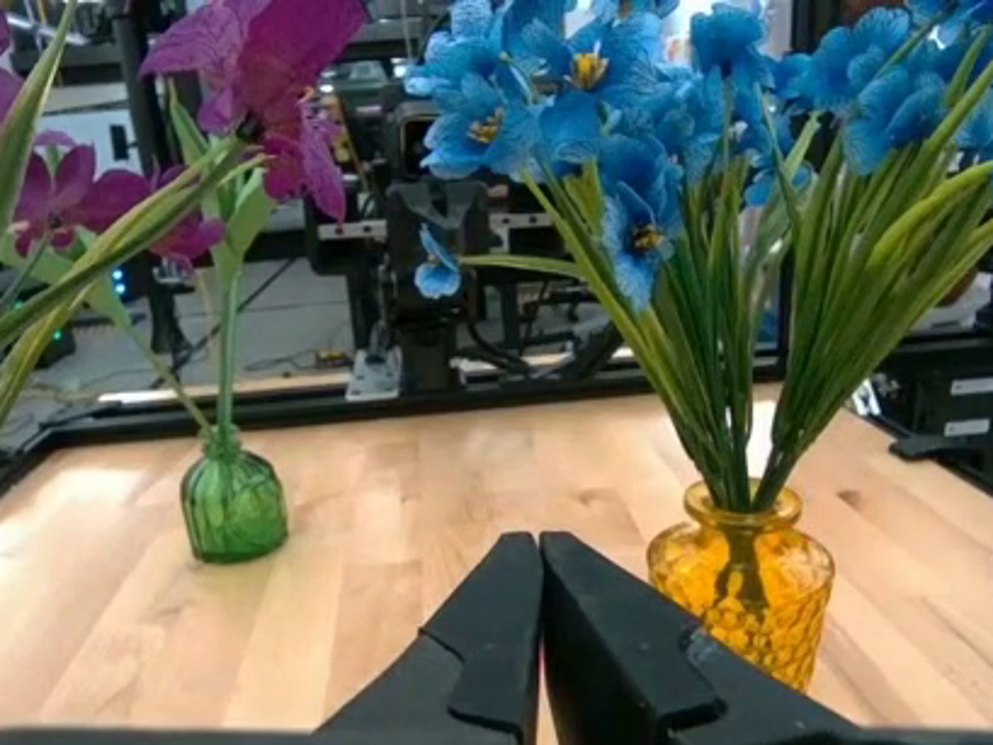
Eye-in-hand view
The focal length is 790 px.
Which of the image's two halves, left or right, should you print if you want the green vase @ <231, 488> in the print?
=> Left.
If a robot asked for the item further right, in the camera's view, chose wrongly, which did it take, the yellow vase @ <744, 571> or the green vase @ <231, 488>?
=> The green vase.
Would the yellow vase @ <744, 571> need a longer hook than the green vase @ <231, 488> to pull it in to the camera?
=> No.
